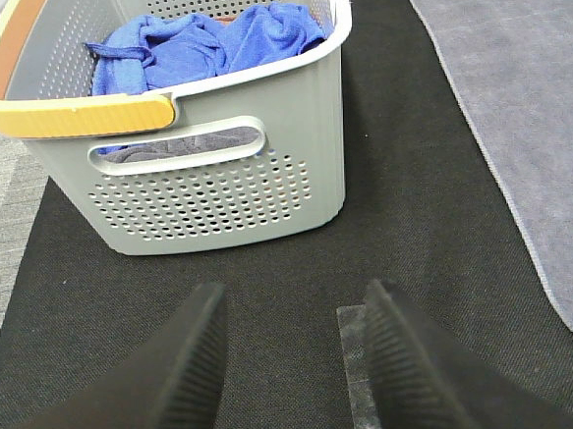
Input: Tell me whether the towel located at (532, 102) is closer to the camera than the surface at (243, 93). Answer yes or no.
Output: No.
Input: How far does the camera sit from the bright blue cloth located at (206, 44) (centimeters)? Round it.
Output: I'd say 51 centimeters.
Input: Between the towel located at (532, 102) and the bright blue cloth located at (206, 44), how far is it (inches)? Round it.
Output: They're about 14 inches apart.
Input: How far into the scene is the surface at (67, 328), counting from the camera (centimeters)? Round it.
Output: Roughly 42 centimeters.
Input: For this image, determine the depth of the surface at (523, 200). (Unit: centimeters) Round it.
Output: Close to 44 centimeters.
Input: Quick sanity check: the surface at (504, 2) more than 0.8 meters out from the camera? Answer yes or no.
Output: No.
